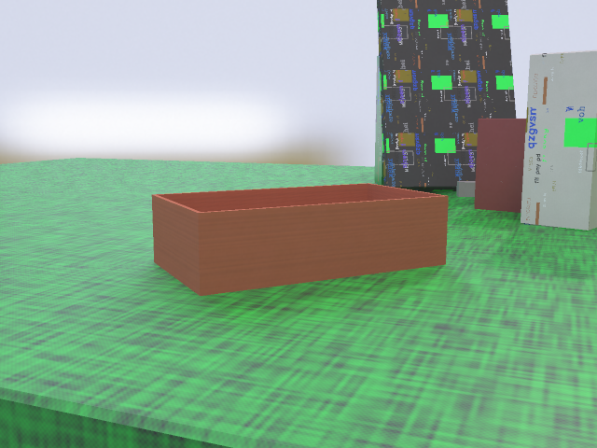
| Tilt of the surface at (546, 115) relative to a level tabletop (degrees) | 90 |
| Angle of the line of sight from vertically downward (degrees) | 81 |
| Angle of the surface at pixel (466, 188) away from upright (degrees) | 0 |
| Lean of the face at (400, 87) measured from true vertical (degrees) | 19 |
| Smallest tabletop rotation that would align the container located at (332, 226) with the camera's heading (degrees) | 63 |
